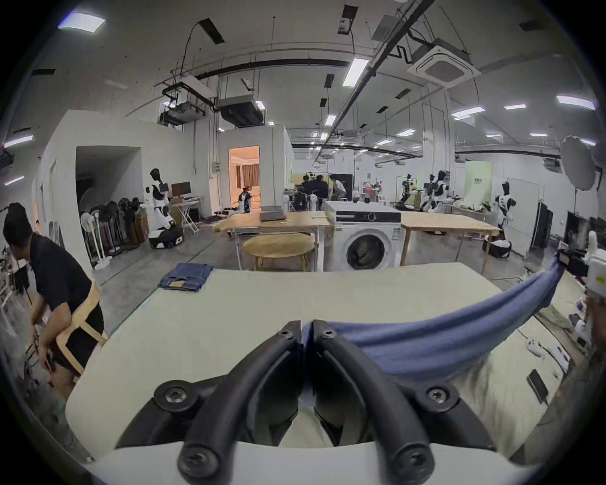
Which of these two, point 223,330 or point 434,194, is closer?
point 223,330

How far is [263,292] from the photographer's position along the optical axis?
0.80 metres

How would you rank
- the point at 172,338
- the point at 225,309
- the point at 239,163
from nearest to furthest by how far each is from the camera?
the point at 172,338
the point at 225,309
the point at 239,163

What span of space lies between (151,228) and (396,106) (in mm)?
10576

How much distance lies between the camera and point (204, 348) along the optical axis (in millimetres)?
457

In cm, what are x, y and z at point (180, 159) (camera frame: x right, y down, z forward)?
(-374.4, -254.3, 429.7)

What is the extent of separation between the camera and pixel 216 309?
65.4cm

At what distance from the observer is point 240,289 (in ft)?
2.66

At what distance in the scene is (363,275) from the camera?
0.95 m

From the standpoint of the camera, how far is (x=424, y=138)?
4958 mm

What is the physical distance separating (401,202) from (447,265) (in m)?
5.80

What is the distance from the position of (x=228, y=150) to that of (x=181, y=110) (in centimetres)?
224.7

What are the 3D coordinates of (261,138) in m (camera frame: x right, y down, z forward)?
(-1.399, -3.508, 5.305)

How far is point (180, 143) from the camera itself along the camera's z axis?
4134mm

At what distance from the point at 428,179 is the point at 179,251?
25.093 ft

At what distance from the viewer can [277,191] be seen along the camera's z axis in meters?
5.96

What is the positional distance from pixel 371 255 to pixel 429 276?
2.133ft

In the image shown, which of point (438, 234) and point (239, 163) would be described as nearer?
point (438, 234)

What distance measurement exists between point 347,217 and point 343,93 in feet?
25.41

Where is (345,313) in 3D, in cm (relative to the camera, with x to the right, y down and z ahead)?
(16.6, 27.6, 65.9)

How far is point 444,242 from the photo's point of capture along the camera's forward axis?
3.13m

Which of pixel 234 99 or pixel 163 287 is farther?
pixel 234 99

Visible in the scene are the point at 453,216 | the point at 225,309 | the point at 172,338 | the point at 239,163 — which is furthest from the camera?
the point at 239,163
